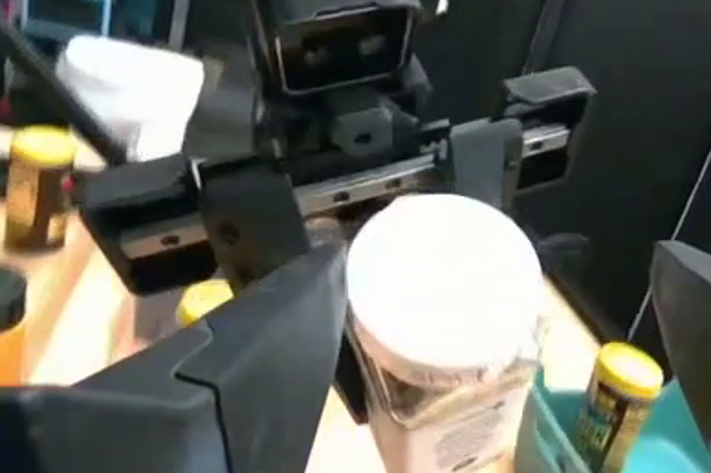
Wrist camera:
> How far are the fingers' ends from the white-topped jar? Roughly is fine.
1 inch
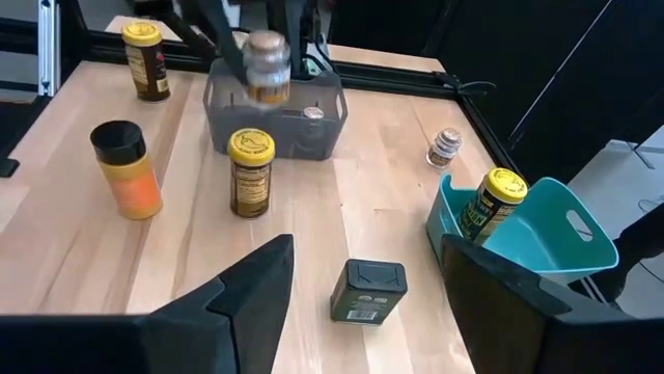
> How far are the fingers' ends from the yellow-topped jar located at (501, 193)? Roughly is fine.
13 inches
